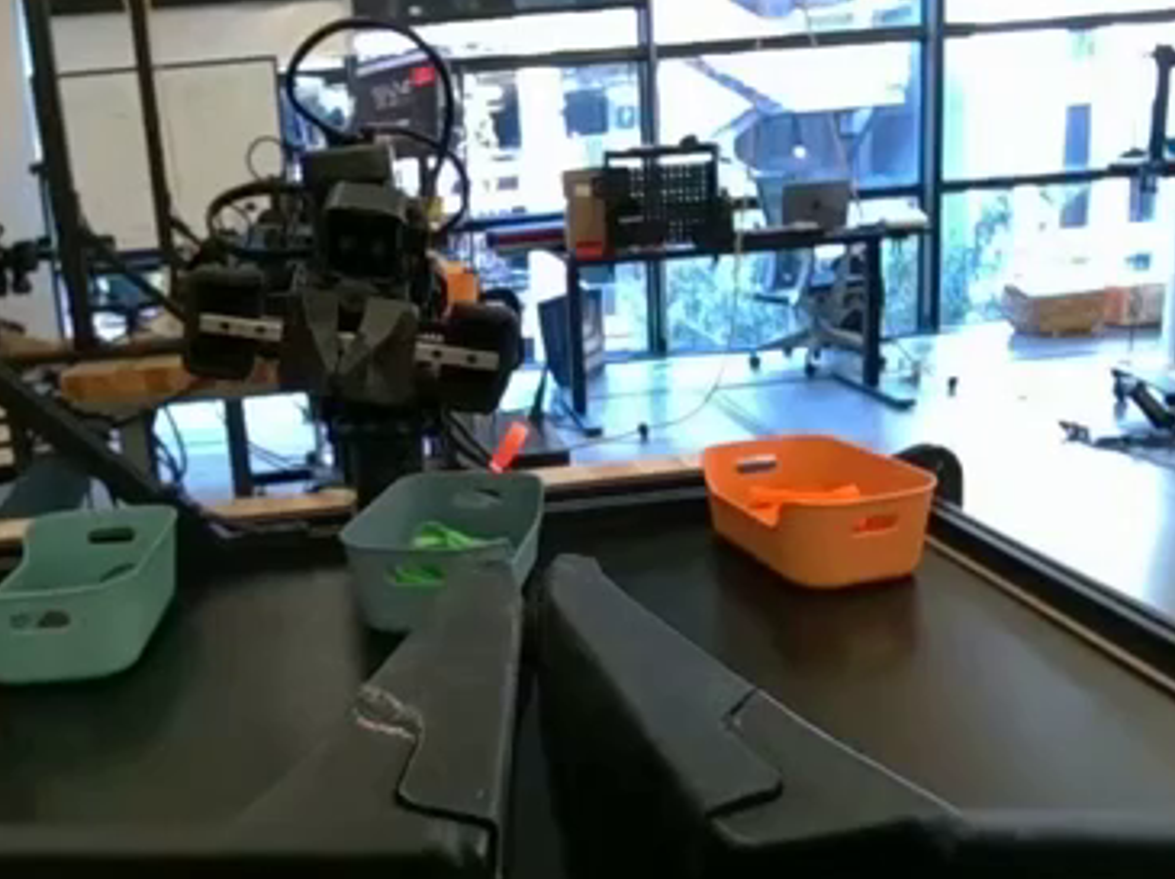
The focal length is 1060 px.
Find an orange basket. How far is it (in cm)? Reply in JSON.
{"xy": [822, 507], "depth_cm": 62.5}
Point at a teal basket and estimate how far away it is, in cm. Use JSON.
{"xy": [436, 507], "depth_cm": 73.3}
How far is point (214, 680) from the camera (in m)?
0.582
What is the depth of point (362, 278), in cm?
60.2
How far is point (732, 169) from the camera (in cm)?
465.9
